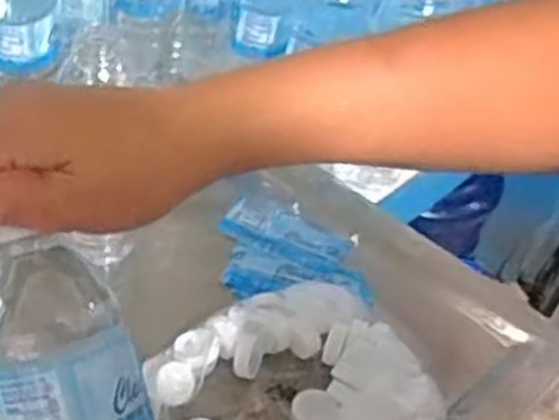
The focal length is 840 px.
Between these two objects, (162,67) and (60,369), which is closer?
(60,369)

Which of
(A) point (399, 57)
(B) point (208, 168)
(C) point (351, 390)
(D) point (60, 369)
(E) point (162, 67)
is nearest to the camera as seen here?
(D) point (60, 369)

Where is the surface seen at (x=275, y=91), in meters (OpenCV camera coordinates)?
(-0.003, -0.046, 0.347)

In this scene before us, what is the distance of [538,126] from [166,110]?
157 millimetres

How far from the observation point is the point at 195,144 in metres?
0.33

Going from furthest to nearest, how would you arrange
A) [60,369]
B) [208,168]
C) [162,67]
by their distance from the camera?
[162,67], [208,168], [60,369]

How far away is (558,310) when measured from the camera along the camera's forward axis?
175.8 centimetres

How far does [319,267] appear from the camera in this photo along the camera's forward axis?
687 mm

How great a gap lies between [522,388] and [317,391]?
15.0 centimetres

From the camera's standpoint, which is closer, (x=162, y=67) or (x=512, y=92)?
(x=512, y=92)

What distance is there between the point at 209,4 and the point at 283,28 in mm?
72

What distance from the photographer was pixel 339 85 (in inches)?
14.08

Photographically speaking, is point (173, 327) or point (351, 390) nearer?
point (351, 390)

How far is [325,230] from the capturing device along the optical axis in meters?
0.71

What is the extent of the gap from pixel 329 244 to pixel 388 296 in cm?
6.3

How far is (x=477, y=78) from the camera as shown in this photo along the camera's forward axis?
0.38 meters

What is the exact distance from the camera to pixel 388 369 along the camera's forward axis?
0.59 m

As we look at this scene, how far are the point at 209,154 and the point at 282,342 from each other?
1.022 feet

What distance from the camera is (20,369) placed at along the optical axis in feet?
0.98

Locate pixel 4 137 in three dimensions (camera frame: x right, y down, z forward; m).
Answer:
(-0.100, -0.028, 0.301)

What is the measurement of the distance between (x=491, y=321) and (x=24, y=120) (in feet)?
1.50

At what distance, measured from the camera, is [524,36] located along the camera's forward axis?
15.23 inches

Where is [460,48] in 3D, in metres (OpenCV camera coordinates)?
(0.070, -0.064, 0.378)
